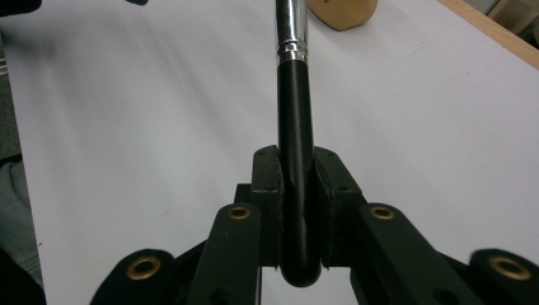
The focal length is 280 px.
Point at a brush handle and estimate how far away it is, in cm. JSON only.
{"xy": [295, 145], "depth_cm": 8.3}
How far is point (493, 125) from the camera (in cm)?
26.5
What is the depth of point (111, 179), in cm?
19.2
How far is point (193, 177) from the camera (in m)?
0.199
